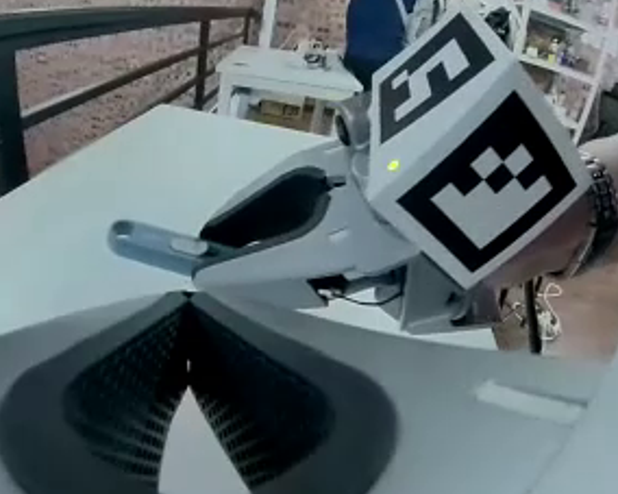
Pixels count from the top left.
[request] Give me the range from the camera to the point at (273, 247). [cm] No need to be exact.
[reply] 17 cm.
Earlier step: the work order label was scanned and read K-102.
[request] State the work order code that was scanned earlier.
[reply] K-102
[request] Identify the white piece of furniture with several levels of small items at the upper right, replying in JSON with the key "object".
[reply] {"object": "shelf"}
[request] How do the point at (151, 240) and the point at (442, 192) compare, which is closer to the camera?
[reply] The point at (442, 192).
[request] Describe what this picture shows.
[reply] A gripper with black-and-white square markers on it holds a blue-grey handled object over a white table, with another gripper's dark ribbed fingers in the foreground and a railing, a small table and shelves behind.
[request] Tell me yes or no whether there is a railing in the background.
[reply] Yes, there is a dark railing on the left.
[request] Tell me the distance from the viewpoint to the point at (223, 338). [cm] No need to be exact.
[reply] 10 cm.
